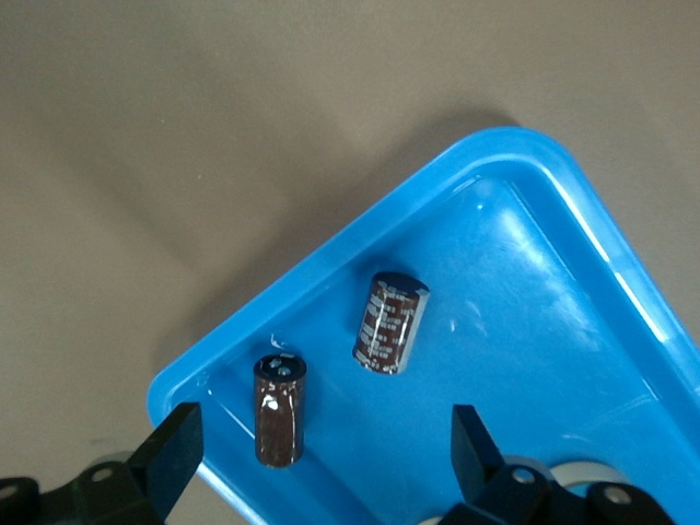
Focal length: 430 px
* **the dark brown cylindrical capacitor at (280,372) width, estimated:** 1 in
* **camera range to the blue tray at (550,333):** 9 in
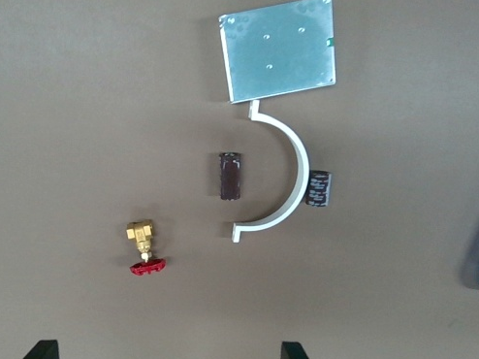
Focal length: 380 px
* **the metal plate at (277,47) width, estimated:** 5 in
* **camera range to the metal plate at (277,47):** 17 in
